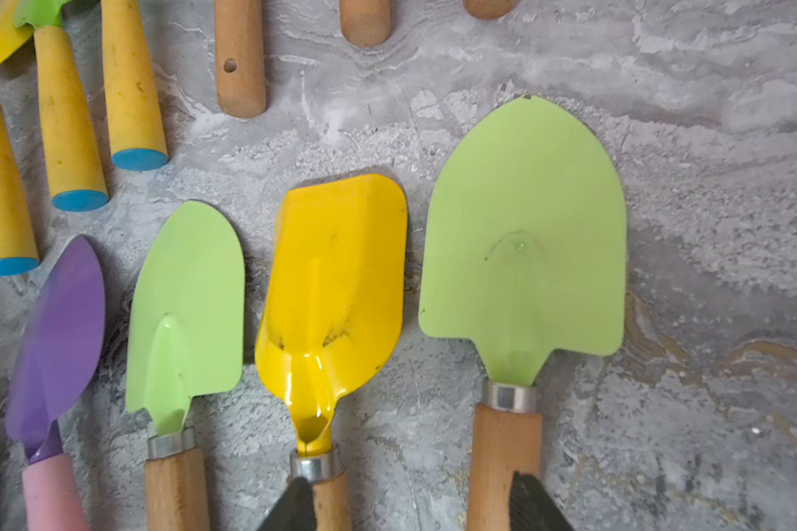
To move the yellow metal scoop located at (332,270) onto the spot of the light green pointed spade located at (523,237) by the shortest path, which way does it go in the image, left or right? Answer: right
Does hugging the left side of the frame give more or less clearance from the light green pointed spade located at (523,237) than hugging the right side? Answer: more
